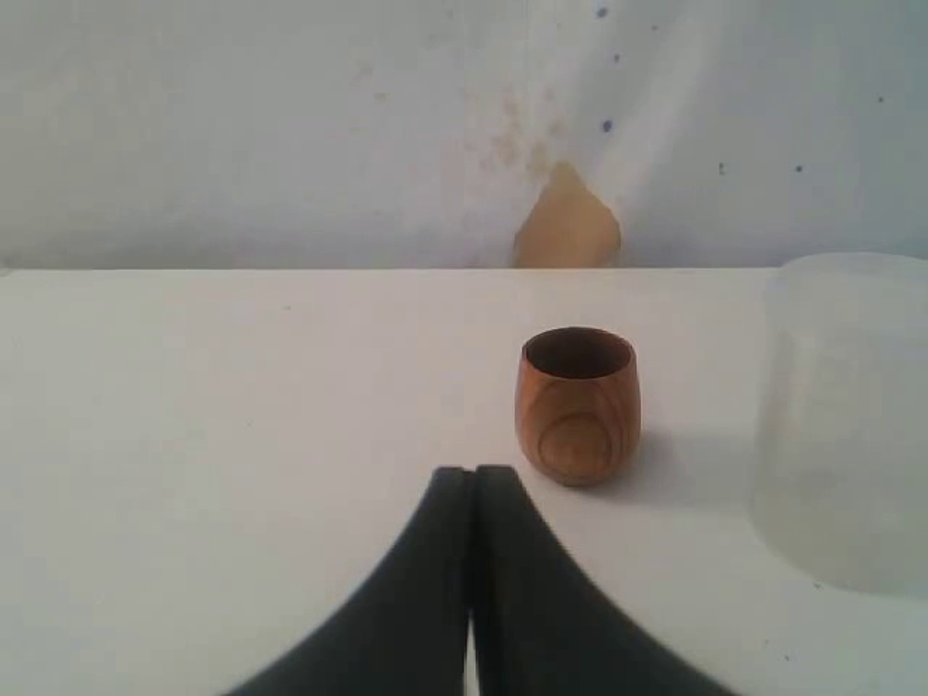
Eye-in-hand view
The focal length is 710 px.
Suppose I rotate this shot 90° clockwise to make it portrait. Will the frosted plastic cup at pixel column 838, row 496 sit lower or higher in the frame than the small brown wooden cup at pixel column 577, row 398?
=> lower
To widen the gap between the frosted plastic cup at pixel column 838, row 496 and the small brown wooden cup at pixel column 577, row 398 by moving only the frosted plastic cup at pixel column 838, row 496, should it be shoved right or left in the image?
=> right
